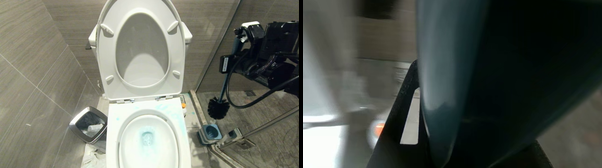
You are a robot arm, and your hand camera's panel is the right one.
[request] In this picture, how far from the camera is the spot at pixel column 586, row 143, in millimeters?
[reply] 946 millimeters
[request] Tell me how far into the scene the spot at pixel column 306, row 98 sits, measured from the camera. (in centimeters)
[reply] 28.9 centimeters
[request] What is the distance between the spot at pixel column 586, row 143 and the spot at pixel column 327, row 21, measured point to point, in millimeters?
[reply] 945 millimeters
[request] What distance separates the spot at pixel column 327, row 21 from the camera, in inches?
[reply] 9.4 inches
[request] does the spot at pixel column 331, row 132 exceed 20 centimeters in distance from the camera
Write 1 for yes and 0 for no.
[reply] 1
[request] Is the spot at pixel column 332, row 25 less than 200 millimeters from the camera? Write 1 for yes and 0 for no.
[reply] 0
